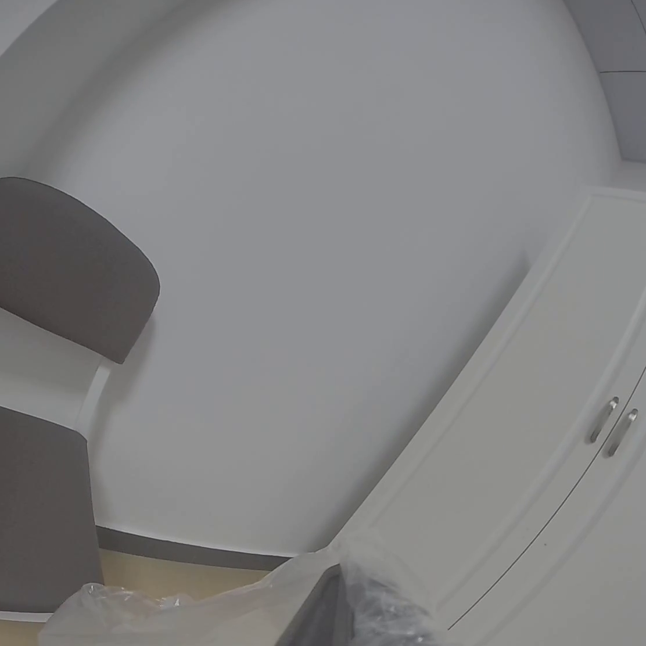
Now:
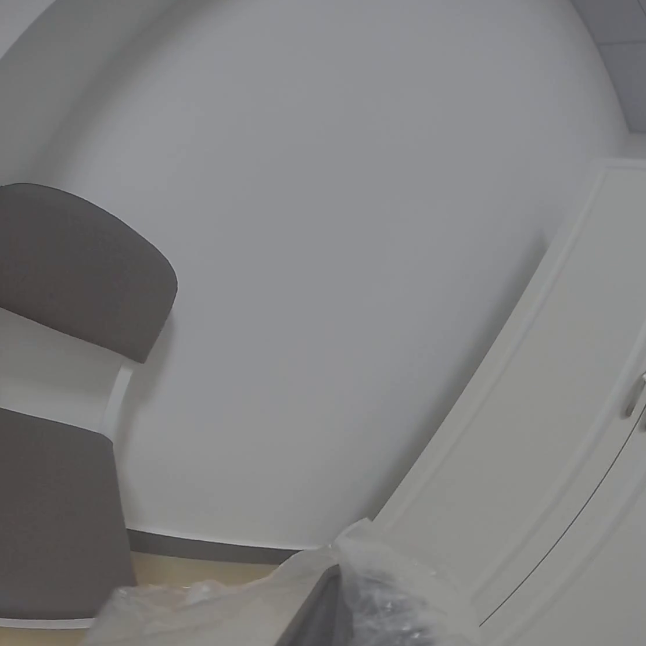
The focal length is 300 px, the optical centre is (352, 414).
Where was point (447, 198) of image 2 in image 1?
[432, 218]
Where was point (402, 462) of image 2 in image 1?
[374, 473]
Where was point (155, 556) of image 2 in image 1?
[122, 554]
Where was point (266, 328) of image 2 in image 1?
[245, 335]
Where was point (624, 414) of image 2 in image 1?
[589, 439]
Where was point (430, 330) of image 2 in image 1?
[407, 345]
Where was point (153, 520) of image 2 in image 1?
[122, 518]
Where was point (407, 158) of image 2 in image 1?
[396, 177]
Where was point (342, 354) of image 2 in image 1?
[319, 365]
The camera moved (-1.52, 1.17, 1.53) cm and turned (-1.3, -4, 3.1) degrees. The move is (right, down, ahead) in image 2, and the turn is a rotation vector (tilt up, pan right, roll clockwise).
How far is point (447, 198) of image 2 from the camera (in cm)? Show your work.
Match in image 1: (432, 218)
Lens distortion: too large to triangulate
Estimated depth ≈ 69.5 cm
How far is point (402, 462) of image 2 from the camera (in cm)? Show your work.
Match in image 1: (374, 473)
Lens distortion: small
Without the rotation = (374, 473) rotated by (1.3, 4, -3.1) degrees = (398, 465)
Shift in x = 398 − 402 = -4 px, too small to triangulate
Estimated depth ≈ 112.8 cm
